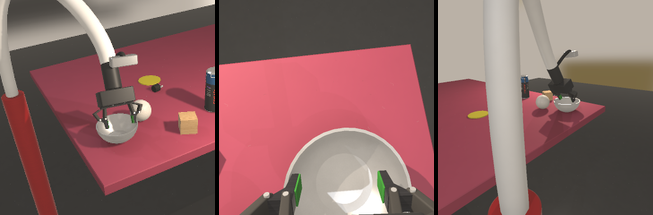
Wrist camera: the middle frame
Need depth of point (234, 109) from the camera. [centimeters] I'd estimate 23.5 cm.
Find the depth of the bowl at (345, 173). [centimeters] About 21.9 cm from the camera.
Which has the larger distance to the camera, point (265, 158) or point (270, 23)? Point (270, 23), I'd say.
